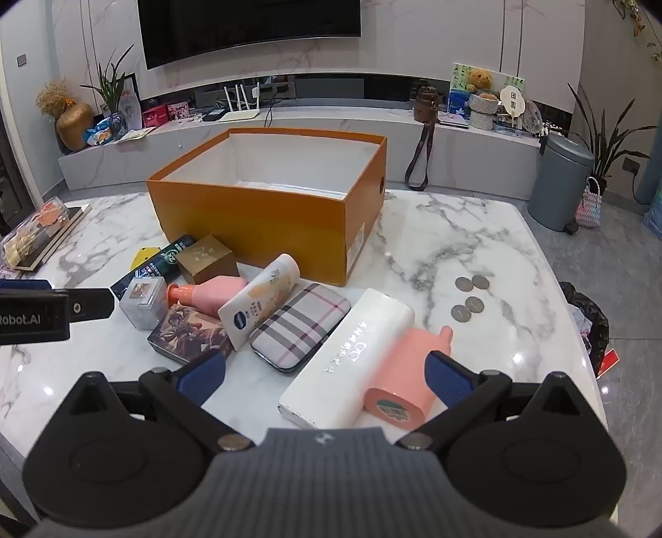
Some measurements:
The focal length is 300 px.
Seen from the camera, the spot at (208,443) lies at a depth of 54 mm.
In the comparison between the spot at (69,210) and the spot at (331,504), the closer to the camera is the spot at (331,504).
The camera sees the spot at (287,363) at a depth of 273 mm.
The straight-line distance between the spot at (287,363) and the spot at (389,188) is 1229 mm.
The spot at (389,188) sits 1352 mm from the camera.
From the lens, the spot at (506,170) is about 1215 mm away.
